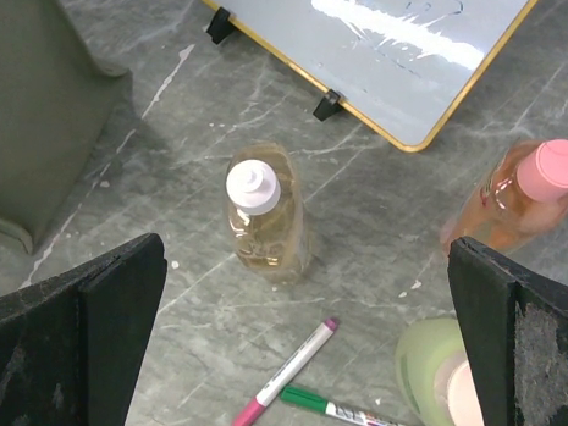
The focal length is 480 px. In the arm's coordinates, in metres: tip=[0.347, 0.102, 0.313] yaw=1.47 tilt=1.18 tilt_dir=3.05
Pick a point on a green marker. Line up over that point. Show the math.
Green marker: pixel (299, 397)
Where the gripper would land: (333, 301)
Gap right in the picture ~ -0.029 m
Gap up in the picture ~ -0.081 m
Picture right, in the arm's axes = (cos(yaw), sin(yaw)) = (cos(1.47), sin(1.47)) = (0.101, 0.995)
Picture up, in the arm's axes = (-sin(yaw), cos(yaw)) = (-0.995, 0.101)
Move = gap right * picture right + gap up * picture up = -0.029 * (0.101, 0.995) + (-0.081) * (-0.995, 0.101) = (0.078, -0.037) m
New position = tip + move = (0.347, 0.102) + (0.078, -0.037) = (0.425, 0.065) m
Distance to move = sqrt(0.078**2 + (-0.037)**2) = 0.086 m
Lined up already (within 0.02 m)? 0.086 >= 0.02, so no
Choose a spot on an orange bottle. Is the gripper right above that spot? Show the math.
Orange bottle: pixel (528, 192)
Where the gripper would land: (333, 301)
Gap right in the picture ~ 0.118 m
Gap up in the picture ~ 0.052 m
Picture right, in the arm's axes = (cos(yaw), sin(yaw)) = (cos(1.47), sin(1.47)) = (0.101, 0.995)
Picture up, in the arm's axes = (-sin(yaw), cos(yaw)) = (-0.995, 0.101)
Move = gap right * picture right + gap up * picture up = 0.118 * (0.101, 0.995) + 0.052 * (-0.995, 0.101) = (-0.040, 0.123) m
New position = tip + move = (0.347, 0.102) + (-0.040, 0.123) = (0.307, 0.225) m
Distance to move = sqrt((-0.040)**2 + 0.123**2) = 0.129 m
Lined up (within 0.02 m)? 0.129 >= 0.02, so no
